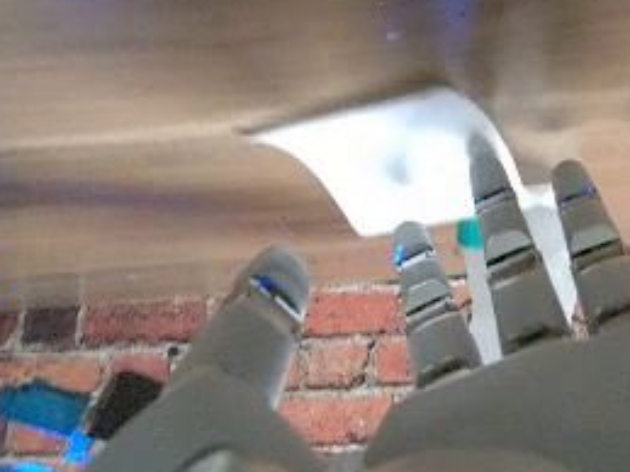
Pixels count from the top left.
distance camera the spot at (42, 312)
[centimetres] About 95.4 cm
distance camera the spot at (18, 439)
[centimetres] About 92.7 cm
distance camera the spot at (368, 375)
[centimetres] About 78.0 cm
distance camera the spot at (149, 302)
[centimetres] About 90.5 cm
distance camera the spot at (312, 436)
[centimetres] About 79.6 cm
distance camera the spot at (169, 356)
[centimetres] About 88.2 cm
